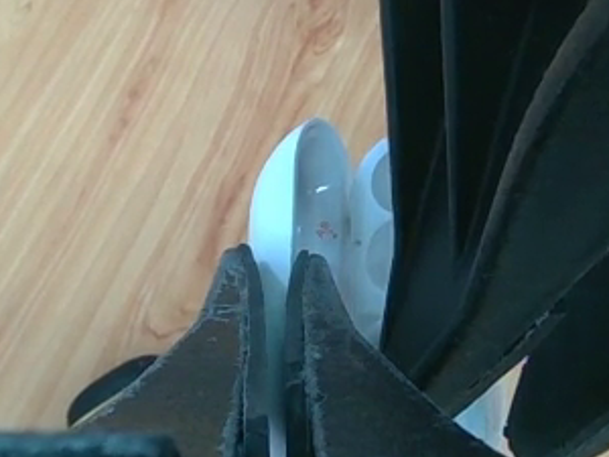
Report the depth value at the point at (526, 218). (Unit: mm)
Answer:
92
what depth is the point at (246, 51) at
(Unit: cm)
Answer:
46.8
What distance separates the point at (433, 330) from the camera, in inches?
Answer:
4.9
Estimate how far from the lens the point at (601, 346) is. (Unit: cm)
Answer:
13.0
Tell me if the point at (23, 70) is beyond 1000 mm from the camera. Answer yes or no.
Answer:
no
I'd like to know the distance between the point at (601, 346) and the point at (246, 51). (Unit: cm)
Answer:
36.4
